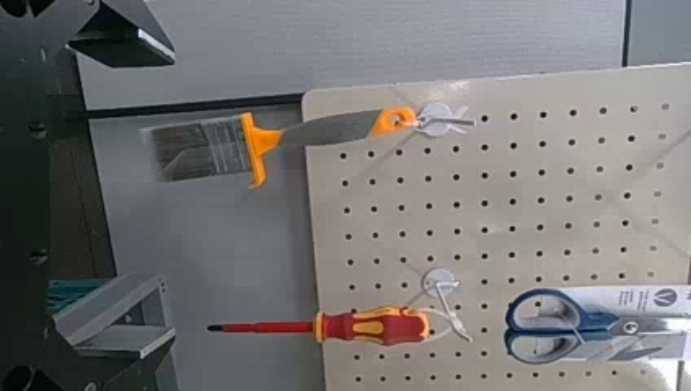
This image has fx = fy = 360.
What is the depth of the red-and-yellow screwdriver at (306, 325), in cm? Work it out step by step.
True size ≈ 19.7 cm
Endpoints: (209, 325), (429, 325)
Size in the image = 429 - 209 = 220 px
Depth = focal length * true size / size in the image = 360 * 19.7 / 220 = 32.2 cm
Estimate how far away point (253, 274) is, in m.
0.428
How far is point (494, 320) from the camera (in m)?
0.390
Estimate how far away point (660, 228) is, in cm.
36.3
